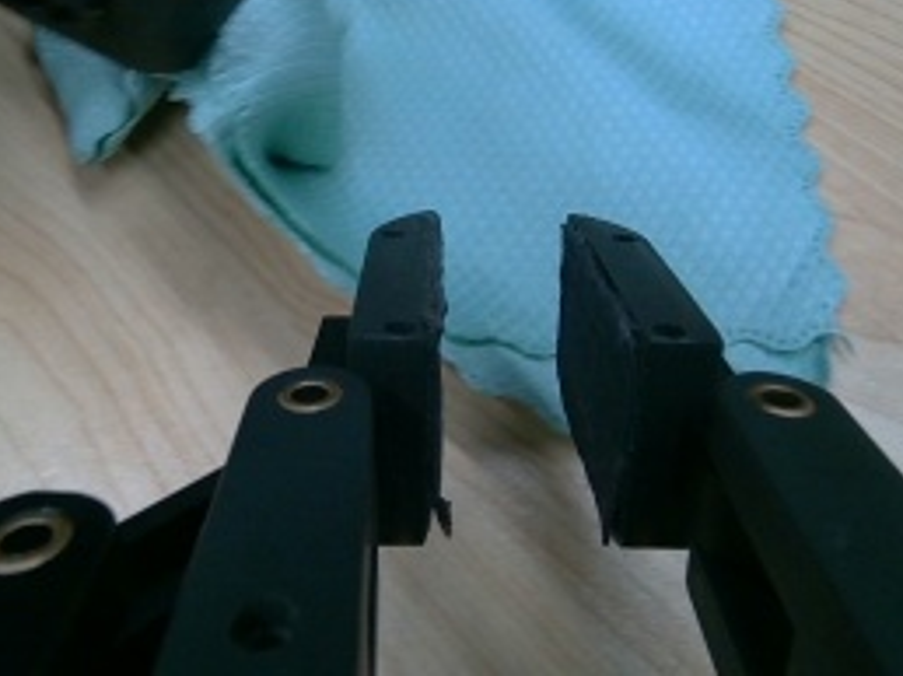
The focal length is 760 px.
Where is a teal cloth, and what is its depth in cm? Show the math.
Pixel: (519, 71)
Edges: (68, 119), (815, 177)
Size in the image = √((815 - 68)² + (177 - 119)²) = 749 px
Real size ≈ 15.3 cm
Distance from the camera = focal length × real size / size in the image = 760 × 15.3 / 749 = 15.5 cm
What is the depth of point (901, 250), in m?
0.136
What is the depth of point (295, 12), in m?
0.131
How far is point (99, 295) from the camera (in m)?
0.146
